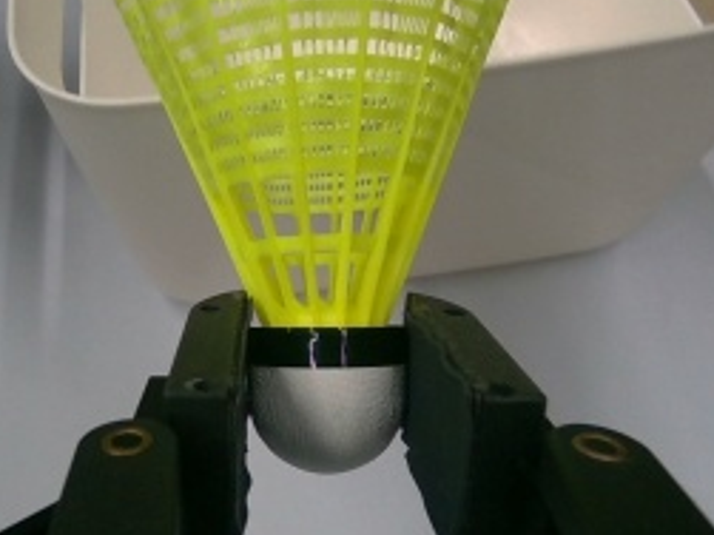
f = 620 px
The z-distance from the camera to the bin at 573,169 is 236 millimetres.
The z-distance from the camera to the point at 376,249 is 92 millimetres.
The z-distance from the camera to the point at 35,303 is 286 millimetres.
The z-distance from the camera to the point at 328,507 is 253 millimetres.
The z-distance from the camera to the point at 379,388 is 94 millimetres.
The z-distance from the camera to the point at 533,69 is 179 millimetres.
